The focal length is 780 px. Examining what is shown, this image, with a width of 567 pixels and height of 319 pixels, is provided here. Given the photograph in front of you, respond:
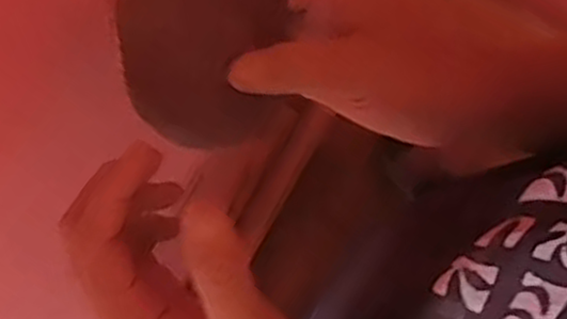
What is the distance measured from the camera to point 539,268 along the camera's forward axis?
31.1cm

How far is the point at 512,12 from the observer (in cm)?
155.0

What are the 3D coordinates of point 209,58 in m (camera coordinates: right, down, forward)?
(-0.034, -0.046, 0.351)

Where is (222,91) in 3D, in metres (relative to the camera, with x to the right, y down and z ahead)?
(-0.029, -0.032, 0.363)

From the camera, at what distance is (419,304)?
1.219ft

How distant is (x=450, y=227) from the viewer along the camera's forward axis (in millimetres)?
407

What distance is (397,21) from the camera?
0.35 metres

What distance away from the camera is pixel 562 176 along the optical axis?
352 mm

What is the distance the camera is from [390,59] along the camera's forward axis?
0.35 m

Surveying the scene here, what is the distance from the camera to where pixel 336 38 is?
353 millimetres

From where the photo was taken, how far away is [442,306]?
35.1cm

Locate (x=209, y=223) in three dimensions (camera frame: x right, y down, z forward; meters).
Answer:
(-0.029, 0.025, 0.307)
